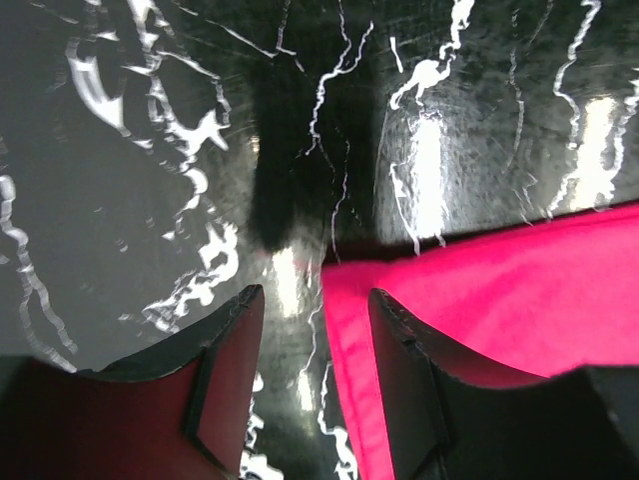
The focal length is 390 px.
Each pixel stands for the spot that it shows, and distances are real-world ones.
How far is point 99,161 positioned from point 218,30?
0.069 meters

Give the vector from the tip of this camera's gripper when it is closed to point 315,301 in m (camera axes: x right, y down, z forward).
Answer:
(-0.001, 0.007, 0.028)

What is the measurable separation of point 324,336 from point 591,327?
0.122 meters

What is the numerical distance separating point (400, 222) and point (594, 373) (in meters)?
0.126

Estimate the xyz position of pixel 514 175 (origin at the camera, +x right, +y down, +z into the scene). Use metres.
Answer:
(0.074, -0.026, 0.148)

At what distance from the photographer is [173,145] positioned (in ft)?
0.482

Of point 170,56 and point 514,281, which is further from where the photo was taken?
point 514,281

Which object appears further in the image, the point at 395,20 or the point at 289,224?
the point at 289,224

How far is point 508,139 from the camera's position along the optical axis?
142 millimetres

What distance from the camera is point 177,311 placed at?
18.2cm

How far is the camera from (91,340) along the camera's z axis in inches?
7.58

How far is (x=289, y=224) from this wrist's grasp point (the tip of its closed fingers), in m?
0.031

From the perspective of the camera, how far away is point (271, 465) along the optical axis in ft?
0.759

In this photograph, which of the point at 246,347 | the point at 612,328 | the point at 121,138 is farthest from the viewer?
the point at 612,328

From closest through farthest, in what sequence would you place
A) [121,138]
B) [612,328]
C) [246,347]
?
[246,347], [121,138], [612,328]

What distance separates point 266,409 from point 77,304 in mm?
109

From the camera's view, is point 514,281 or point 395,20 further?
point 514,281

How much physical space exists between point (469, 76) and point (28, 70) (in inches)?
6.11

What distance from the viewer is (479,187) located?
0.150 m

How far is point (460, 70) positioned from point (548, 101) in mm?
34

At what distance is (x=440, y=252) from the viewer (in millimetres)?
162

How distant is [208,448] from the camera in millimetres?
78

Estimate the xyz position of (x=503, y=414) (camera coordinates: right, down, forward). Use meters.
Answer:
(0.023, 0.021, 0.048)

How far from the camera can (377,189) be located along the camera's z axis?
15.2 centimetres

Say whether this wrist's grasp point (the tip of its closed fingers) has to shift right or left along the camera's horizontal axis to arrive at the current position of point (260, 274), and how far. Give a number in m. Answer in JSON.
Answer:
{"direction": "left", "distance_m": 0.025}

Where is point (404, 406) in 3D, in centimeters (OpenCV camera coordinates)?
(1.9, 3.8, 9.0)

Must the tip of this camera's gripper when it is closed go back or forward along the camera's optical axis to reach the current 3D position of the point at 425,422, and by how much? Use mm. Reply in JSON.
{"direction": "back", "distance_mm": 77}
